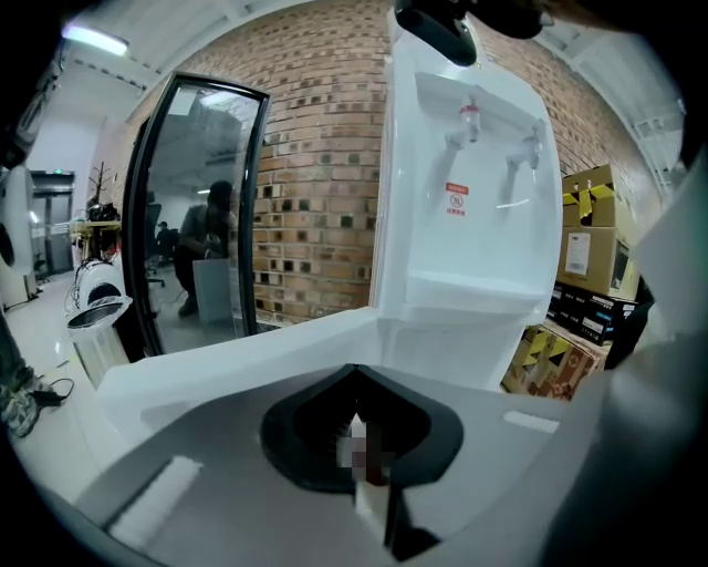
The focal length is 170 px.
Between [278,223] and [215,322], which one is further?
[278,223]

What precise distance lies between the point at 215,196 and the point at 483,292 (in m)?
0.701

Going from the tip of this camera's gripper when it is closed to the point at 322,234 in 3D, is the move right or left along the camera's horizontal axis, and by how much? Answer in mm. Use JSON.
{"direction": "left", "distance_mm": 120}

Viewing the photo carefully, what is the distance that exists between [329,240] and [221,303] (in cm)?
45.1

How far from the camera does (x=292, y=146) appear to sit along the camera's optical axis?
535 millimetres

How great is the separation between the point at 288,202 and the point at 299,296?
0.380m

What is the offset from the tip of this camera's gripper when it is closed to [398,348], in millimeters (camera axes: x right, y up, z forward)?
(55, -37, 103)

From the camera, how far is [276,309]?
0.696 metres

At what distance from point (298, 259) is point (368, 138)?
53.5 cm

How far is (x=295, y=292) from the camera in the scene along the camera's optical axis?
66.7 cm

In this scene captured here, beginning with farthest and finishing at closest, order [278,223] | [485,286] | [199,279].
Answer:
[278,223] → [199,279] → [485,286]

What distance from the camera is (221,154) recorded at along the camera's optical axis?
1.181 feet

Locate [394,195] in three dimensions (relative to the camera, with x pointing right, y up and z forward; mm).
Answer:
(46, 97, 171)

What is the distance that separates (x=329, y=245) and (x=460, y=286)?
1.670 feet

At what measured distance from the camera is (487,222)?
7.48 inches

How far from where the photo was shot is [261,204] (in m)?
0.603

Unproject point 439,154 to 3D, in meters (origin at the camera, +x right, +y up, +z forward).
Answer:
(0.117, 0.172, 0.176)

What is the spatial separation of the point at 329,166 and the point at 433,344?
64.4 cm

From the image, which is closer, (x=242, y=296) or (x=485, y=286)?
(x=485, y=286)

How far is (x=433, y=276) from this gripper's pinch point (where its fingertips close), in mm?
132

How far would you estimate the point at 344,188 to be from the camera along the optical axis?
0.554m

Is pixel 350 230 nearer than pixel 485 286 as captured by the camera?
No

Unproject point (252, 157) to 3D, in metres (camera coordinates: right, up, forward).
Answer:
(-0.316, 0.395, 0.407)

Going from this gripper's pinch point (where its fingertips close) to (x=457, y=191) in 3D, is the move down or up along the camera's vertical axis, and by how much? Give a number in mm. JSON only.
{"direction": "up", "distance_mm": 176}

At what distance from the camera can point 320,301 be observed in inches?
26.00

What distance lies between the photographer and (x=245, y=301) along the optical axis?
19.89 inches

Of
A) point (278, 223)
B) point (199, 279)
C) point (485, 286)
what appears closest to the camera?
point (485, 286)
